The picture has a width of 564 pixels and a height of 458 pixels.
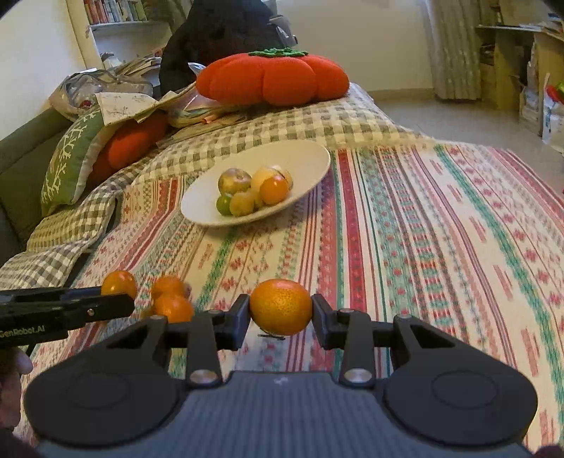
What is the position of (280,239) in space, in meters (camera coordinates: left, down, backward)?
(0.000, -0.001, -0.271)

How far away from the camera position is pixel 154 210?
1.410 ft

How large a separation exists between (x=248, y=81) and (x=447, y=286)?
456mm

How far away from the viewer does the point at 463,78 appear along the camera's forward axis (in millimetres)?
1308

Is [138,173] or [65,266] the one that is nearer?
[65,266]

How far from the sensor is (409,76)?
1.594m

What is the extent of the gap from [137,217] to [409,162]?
45.9 cm

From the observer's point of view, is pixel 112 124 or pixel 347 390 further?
pixel 112 124

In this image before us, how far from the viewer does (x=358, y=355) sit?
2.54 inches

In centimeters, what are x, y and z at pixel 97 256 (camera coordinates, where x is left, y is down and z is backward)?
(31.7, 2.9, -37.5)

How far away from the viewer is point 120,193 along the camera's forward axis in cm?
45.5

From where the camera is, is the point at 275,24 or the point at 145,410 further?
the point at 275,24

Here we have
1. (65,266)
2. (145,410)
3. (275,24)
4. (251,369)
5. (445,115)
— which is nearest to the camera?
(145,410)

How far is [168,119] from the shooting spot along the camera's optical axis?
0.615 meters

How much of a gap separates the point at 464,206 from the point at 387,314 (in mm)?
158

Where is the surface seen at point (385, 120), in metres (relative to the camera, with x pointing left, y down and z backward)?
(-0.166, -0.188, -0.361)

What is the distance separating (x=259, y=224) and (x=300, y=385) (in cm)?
25.5

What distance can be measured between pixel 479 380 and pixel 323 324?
0.208 feet

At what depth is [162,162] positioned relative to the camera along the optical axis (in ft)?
1.442

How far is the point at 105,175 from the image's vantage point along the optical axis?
54.2 centimetres

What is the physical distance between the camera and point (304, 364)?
0.164 m

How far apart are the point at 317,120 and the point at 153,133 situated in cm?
44.8

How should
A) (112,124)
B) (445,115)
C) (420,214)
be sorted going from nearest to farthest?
(420,214), (112,124), (445,115)
